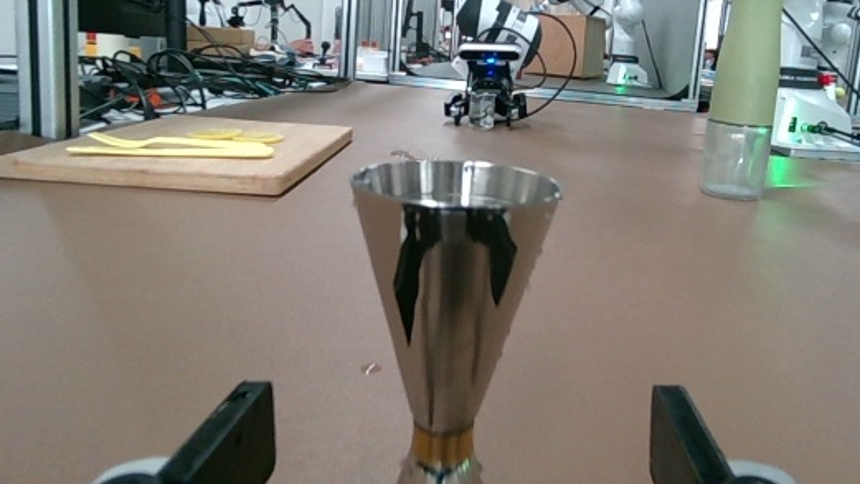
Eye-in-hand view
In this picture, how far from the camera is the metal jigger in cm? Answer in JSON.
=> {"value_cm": 11.9}
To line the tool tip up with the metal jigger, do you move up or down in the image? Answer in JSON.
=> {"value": "up"}
